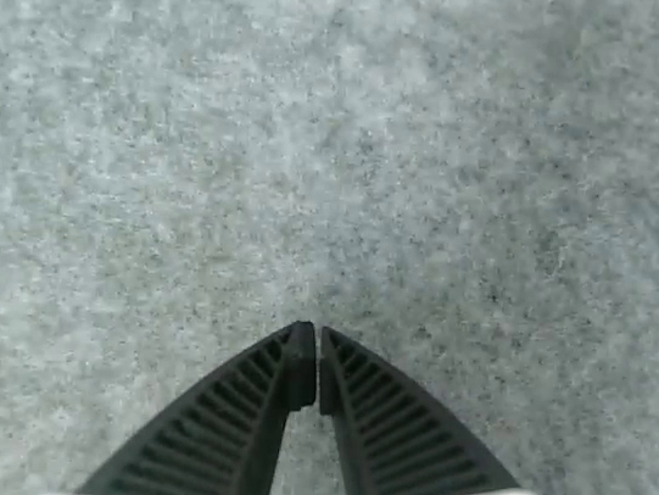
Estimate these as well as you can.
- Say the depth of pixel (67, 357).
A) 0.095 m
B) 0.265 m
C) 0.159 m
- C
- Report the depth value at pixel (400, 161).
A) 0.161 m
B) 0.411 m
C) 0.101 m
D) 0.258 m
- A
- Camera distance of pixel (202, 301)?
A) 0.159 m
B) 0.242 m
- A
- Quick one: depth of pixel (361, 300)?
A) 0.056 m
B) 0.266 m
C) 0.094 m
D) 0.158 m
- D
